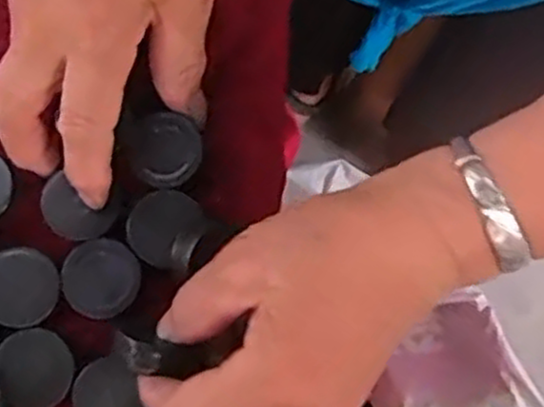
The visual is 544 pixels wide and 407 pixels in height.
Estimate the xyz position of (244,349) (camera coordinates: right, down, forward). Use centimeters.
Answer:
(-1.0, 4.9, 26.1)

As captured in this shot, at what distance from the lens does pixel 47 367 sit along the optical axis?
305 mm

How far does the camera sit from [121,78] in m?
0.286

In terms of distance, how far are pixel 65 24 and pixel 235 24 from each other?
0.324 ft

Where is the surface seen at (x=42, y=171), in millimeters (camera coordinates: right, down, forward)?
(-97, -13, 316)

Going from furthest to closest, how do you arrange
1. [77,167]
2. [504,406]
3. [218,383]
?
[504,406]
[77,167]
[218,383]

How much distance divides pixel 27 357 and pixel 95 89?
0.112 metres

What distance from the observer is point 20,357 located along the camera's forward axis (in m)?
0.304

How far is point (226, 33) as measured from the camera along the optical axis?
35.0 cm

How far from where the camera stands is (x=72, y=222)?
0.316 meters

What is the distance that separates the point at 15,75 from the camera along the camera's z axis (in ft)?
0.923

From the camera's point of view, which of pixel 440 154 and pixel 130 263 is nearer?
pixel 440 154

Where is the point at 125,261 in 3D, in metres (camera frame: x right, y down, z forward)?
(-0.061, 0.024, 0.316)

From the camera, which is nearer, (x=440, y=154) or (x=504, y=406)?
(x=440, y=154)

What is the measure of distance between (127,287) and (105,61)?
94mm

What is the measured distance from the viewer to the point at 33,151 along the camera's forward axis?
1.006ft

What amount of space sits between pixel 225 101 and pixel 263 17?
47mm

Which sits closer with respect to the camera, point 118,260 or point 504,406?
point 118,260

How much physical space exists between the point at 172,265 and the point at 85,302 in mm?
39

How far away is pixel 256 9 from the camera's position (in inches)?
14.06

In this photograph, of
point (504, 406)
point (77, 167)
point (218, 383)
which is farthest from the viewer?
point (504, 406)

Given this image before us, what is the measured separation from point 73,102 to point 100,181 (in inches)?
1.33

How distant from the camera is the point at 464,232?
25.7 centimetres
